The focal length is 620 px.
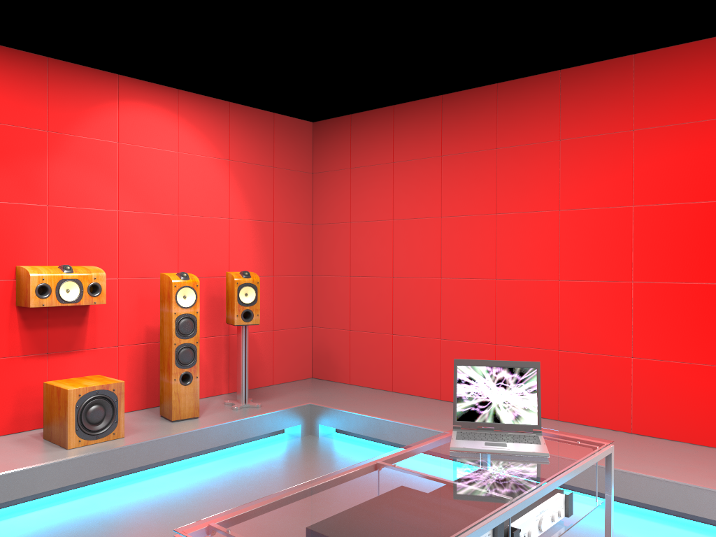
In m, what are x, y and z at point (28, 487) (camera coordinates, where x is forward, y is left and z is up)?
(3.35, 1.78, -1.18)

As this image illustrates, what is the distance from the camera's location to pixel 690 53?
3.86m

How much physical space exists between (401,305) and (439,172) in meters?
1.18

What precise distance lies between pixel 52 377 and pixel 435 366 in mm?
2857

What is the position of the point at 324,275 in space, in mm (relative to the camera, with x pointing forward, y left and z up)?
(5956, 326, -64)

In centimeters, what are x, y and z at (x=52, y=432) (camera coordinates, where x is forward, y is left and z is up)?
(382, 188, -101)

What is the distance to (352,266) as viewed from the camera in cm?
572

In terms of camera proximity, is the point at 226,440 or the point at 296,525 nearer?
the point at 296,525

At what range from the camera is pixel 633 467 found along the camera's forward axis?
3402 mm

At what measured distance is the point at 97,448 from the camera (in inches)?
146

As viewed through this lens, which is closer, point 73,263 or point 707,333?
point 707,333

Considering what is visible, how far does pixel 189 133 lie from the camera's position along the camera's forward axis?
5.01 meters

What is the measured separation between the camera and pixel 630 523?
3.27m

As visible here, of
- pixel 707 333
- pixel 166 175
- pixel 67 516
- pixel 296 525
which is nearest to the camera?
pixel 296 525

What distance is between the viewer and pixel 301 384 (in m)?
5.75

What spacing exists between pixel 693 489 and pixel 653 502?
22 centimetres

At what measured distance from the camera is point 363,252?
5631 mm

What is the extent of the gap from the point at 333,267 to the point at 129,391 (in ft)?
7.04

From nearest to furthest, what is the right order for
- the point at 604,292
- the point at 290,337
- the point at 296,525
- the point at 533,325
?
the point at 296,525 → the point at 604,292 → the point at 533,325 → the point at 290,337

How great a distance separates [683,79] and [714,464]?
2318 mm

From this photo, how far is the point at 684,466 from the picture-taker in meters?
3.42

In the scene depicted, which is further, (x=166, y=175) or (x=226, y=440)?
(x=166, y=175)

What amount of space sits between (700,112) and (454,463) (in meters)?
2.97
